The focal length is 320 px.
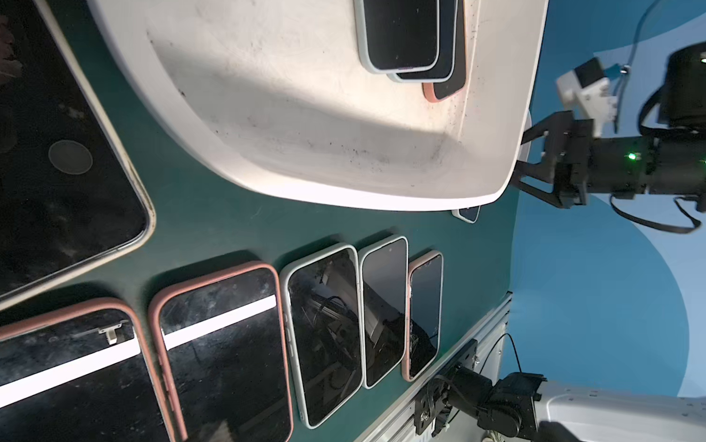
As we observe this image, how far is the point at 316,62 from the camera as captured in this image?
225mm

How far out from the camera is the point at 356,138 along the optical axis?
0.859 ft

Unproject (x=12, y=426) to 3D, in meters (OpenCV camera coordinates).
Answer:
(-0.141, 0.080, 0.140)

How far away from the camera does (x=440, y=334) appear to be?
432mm

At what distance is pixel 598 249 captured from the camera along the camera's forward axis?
58.2cm

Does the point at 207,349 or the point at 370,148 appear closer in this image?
the point at 207,349

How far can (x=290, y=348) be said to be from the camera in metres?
0.242

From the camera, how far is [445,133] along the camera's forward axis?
35.2 centimetres

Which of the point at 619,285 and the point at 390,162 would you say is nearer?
the point at 390,162

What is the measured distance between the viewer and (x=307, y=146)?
0.756ft

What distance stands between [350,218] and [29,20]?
0.641ft

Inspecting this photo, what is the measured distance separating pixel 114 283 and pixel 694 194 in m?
0.453

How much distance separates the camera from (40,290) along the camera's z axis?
0.454 feet

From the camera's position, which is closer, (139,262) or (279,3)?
(139,262)

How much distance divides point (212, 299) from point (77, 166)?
86 mm

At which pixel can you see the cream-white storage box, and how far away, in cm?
[280,88], 20.9 cm

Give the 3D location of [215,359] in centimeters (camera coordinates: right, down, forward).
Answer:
(-8.4, 8.0, 19.9)

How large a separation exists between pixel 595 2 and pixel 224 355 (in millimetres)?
731
